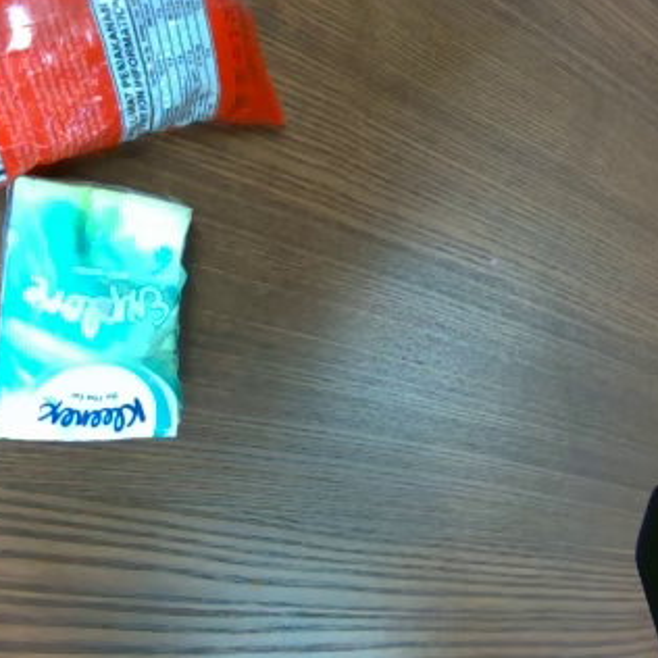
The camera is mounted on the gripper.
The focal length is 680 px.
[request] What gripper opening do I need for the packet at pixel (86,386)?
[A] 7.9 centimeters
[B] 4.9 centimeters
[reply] [B] 4.9 centimeters
